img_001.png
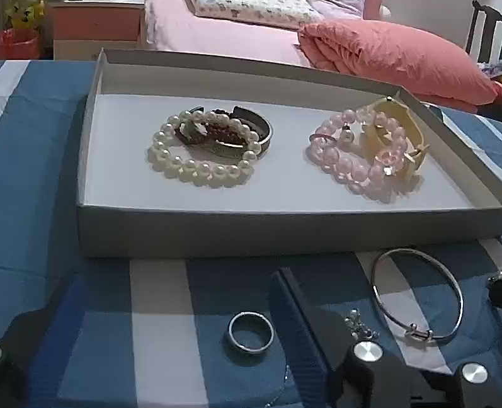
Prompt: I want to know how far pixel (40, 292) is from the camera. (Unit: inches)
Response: roughly 6.1 in

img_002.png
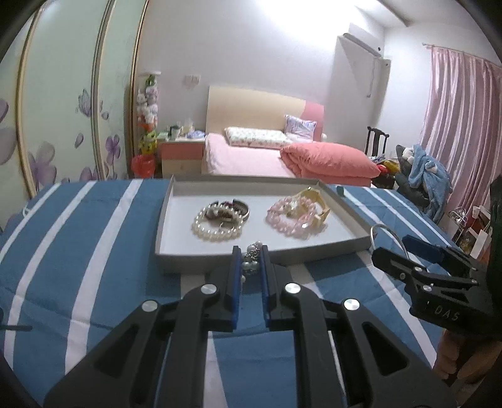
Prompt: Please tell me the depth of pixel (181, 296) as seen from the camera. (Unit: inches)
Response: roughly 7.0 in

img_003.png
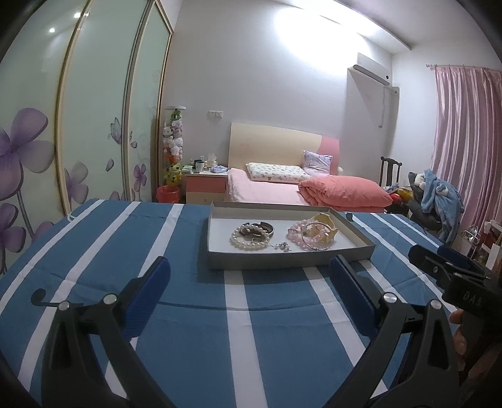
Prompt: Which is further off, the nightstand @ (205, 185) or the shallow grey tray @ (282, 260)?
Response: the nightstand

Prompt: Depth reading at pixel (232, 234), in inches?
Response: roughly 14.7 in

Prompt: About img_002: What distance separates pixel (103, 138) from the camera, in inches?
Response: roughly 45.5 in

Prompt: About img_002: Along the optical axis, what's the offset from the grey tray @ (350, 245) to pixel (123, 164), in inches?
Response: roughly 56.5 in

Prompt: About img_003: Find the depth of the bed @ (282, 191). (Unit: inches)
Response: roughly 68.1 in

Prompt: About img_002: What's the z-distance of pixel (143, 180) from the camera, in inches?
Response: roughly 15.1 in

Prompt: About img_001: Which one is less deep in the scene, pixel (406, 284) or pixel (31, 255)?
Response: pixel (31, 255)

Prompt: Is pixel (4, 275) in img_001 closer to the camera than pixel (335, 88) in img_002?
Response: yes

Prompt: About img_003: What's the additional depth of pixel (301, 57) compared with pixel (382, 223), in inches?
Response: roughly 55.8 in

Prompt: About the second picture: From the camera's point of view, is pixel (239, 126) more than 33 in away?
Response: yes

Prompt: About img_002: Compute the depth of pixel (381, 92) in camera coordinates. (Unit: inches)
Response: roughly 86.6 in

